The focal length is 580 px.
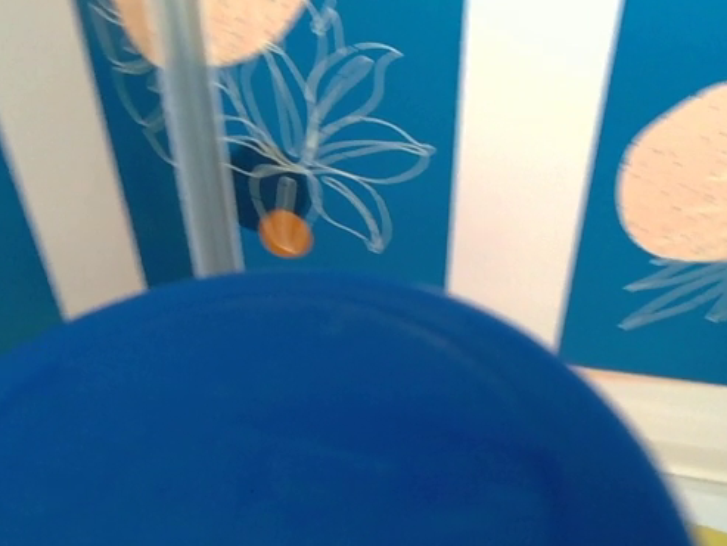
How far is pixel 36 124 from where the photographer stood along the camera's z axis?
0.410m

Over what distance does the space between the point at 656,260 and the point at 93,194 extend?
1.734ft

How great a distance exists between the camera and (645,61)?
1.643ft

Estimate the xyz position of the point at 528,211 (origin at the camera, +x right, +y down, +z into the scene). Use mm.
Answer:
(163, -60, 587)

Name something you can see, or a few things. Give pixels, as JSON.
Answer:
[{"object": "blue bottle", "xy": [272, 481]}]

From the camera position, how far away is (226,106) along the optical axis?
607 millimetres

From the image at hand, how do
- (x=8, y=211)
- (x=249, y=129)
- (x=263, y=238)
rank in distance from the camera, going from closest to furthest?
(x=8, y=211) < (x=249, y=129) < (x=263, y=238)

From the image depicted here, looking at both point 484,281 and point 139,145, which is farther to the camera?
point 484,281

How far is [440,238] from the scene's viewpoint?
0.624 m

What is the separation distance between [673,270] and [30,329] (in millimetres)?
579

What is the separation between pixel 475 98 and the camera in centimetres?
54.7

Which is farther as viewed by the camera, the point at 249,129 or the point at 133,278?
the point at 249,129

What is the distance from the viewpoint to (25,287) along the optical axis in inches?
16.26

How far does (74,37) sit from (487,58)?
0.346 metres

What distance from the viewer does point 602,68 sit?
1.677ft

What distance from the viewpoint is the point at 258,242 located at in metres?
0.681

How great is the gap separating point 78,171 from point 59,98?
0.193 feet

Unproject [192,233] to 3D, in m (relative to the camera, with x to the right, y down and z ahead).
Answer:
(-0.193, -0.044, 0.646)
